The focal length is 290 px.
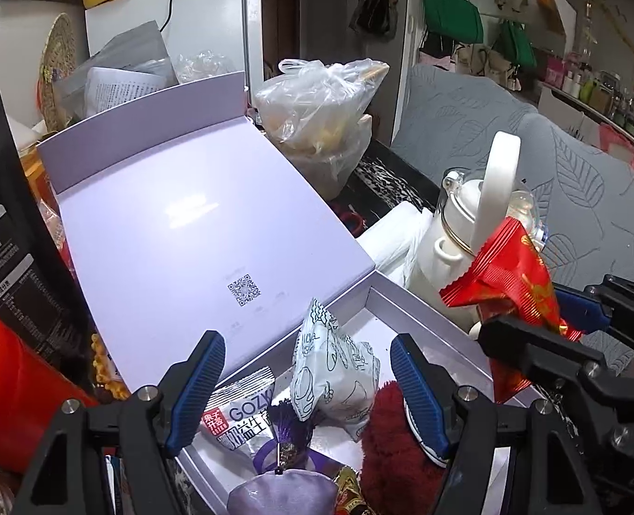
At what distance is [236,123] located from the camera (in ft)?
0.92

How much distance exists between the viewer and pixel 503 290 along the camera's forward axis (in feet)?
0.30

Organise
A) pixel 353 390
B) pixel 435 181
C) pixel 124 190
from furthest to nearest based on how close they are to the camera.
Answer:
pixel 435 181
pixel 124 190
pixel 353 390

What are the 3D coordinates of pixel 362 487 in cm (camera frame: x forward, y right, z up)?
(14.9, 3.4, -15.7)

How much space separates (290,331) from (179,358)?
82mm

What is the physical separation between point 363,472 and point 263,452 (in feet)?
0.25

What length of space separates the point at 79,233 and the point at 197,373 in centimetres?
19.0

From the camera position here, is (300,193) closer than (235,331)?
No

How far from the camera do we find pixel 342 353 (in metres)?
0.19

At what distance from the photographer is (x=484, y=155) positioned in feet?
1.95

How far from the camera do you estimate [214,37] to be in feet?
1.92

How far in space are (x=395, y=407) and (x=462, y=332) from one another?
0.276 ft

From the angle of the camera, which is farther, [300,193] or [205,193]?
[300,193]

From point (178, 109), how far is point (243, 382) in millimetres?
251

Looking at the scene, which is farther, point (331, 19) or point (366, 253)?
point (331, 19)

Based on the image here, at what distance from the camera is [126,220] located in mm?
196

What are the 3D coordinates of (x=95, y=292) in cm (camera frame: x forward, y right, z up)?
(16.5, -16.3, -2.5)

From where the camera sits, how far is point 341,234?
25.7 cm

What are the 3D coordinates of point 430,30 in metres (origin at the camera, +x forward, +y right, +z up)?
(1.223, 0.698, 1.360)

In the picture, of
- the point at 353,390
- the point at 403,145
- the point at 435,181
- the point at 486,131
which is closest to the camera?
the point at 353,390

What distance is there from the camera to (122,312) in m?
0.17

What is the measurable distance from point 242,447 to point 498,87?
897 mm

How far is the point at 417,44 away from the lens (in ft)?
4.39
